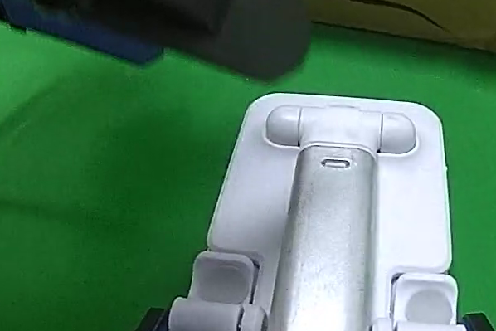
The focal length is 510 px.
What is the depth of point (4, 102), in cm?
18.8
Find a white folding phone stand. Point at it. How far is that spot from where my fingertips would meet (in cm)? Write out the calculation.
Where the fingertips would meet: pixel (319, 327), depth: about 12.9 cm
White folding phone stand: pixel (318, 315), depth: about 10.1 cm
Ahead = object depth - fingertip depth = 10.1 - 12.9 = -2.8 cm
Right of the fingertips: about -0.1 cm
Down from the fingertips: about -1.0 cm
Straight-line distance = sqrt(ahead^2 + right^2 + down^2) = sqrt((-2.8)^2 + (-0.1)^2 + (-1.0)^2) = 3.0 cm
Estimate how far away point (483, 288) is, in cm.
13.5
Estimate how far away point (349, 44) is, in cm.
20.6
